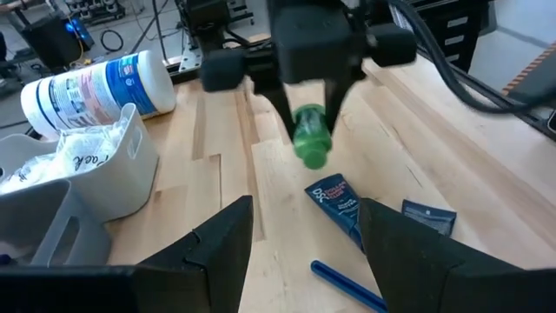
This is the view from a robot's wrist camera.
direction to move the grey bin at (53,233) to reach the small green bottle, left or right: right
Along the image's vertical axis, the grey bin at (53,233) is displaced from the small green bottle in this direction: down.
